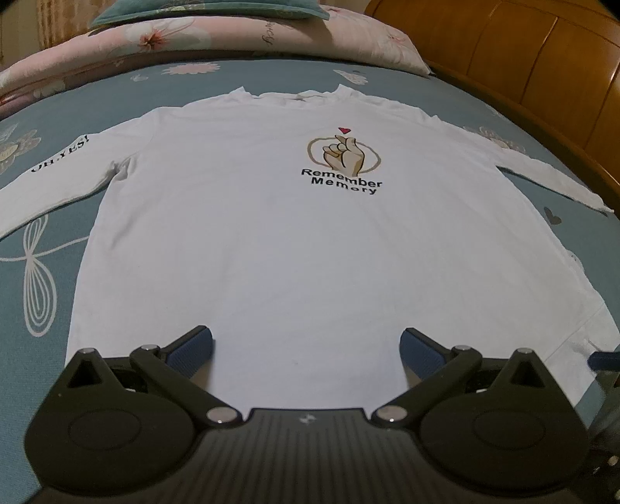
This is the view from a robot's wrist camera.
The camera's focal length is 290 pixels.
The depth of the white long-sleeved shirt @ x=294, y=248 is 18.9 centimeters.
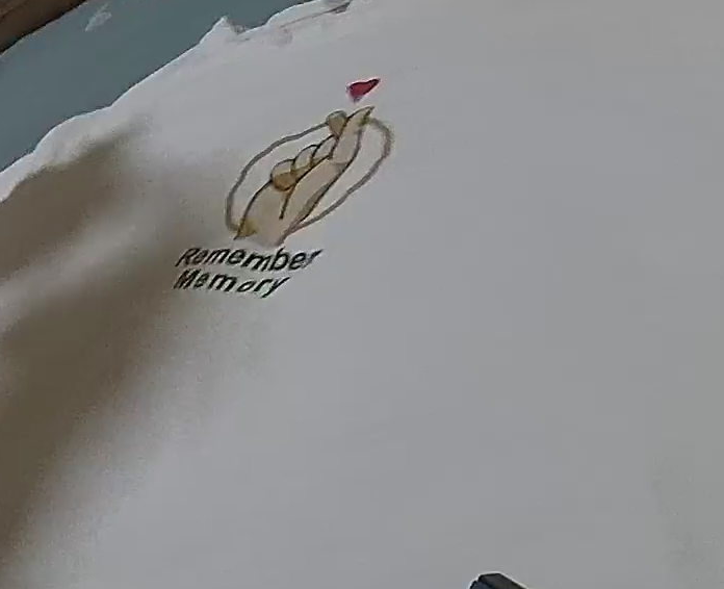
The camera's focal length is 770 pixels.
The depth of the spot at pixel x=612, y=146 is 24.8 centimeters.
